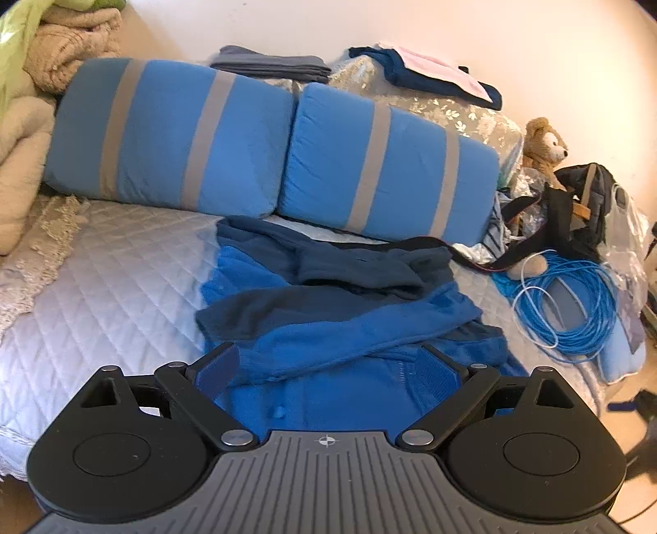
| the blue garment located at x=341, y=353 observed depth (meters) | 0.371 |
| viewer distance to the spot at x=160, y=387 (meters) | 0.079 |
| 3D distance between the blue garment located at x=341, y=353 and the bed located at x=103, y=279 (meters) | 0.387 |
